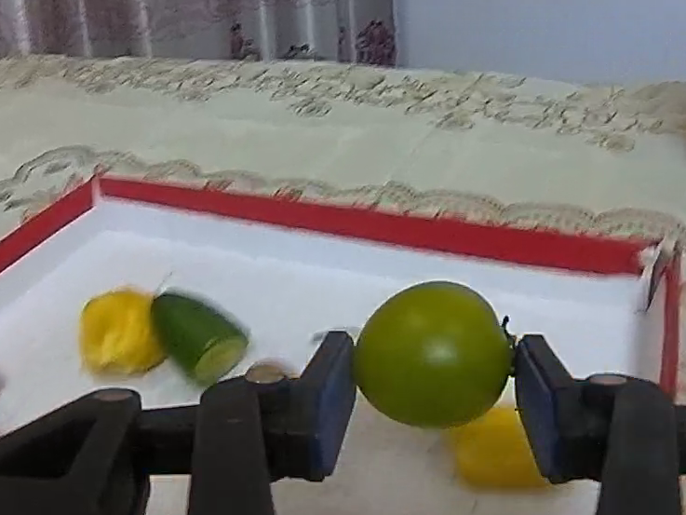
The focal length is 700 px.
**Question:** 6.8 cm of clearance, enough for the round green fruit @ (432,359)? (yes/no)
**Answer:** Yes.

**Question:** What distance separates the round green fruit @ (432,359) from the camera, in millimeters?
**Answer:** 132 mm.

